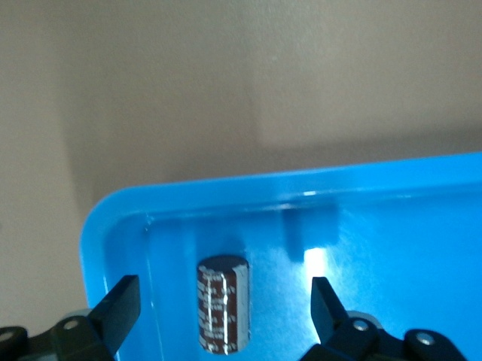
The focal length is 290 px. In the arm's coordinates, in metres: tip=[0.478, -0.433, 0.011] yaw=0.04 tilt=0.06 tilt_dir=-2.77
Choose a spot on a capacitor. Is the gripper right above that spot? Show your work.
Capacitor: pixel (224, 304)
Going straight down, the gripper lands at: (225, 293)
Offset right in the picture ≈ 0.001 m
Offset up in the picture ≈ -0.001 m
Picture right, in the arm's axes = (cos(yaw), sin(yaw)) = (cos(0.04), sin(0.04)) = (0.999, 0.040)
Picture up, in the arm's axes = (-sin(yaw), cos(yaw)) = (-0.040, 0.999)
Move = offset right · picture right + offset up · picture up = 0.001 · (0.999, 0.040) + (-0.001) · (-0.040, 0.999) = (0.001, -0.001) m
Target = tip + move = (0.478, -0.433) + (0.001, -0.001) = (0.479, -0.434) m
Distance to move = √(0.001² + (-0.001)²) = 0.001 m
Lined up (within 0.02 m)? 0.001 < 0.02, so yes
